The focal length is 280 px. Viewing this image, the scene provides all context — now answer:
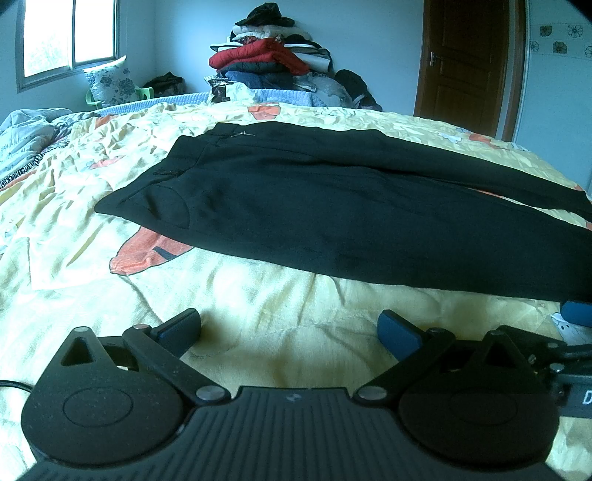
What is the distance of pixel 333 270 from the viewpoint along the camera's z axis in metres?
0.177

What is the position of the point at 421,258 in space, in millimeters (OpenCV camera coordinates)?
(91, 5, 181)

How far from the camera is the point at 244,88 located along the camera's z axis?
89.0 cm

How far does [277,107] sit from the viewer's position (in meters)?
0.671

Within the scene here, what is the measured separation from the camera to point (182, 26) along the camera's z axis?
1950mm

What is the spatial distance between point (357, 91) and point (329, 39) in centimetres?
58.8

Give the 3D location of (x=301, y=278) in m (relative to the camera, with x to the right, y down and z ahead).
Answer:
(0.005, 0.017, 0.175)

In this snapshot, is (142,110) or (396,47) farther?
(396,47)

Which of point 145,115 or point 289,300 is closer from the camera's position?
point 289,300

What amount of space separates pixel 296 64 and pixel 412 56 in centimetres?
109.2

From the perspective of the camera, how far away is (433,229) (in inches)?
8.14

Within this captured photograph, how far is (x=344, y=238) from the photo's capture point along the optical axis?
7.84 inches

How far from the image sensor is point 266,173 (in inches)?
11.46

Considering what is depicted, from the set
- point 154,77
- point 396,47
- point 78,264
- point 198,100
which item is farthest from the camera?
point 154,77

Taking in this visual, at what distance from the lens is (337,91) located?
6.160ft

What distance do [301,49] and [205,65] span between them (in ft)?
3.655

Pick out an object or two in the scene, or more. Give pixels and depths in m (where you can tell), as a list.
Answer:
- yellow printed bedspread [258,300]: 0.159 m
- window [70,37]
- brown wooden door [466,62]: 1.638 m
- black pants [333,207]: 0.234 m

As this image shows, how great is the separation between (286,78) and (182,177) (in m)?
1.876
